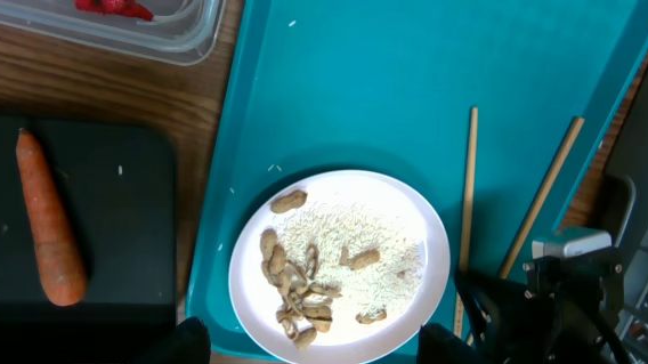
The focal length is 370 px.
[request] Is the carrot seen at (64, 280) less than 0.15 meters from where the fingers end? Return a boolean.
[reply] false
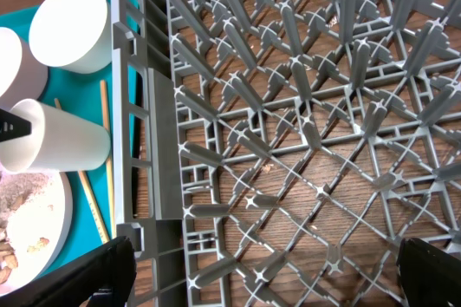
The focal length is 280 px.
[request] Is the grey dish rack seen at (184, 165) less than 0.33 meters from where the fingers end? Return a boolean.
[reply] true
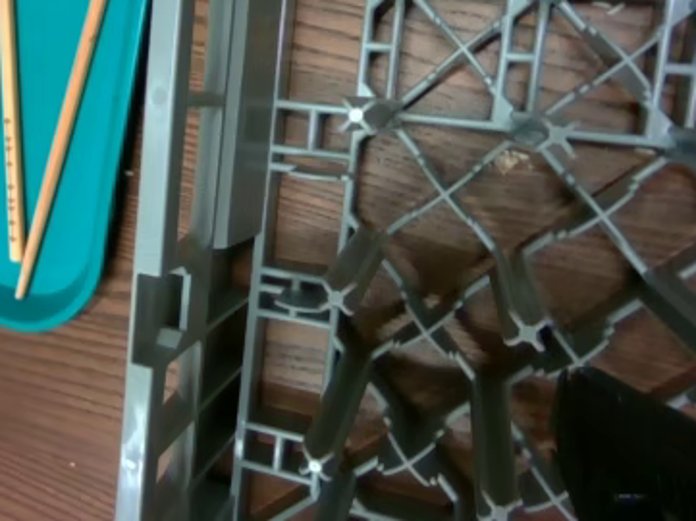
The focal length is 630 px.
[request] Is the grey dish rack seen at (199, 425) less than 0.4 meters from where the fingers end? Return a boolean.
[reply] true
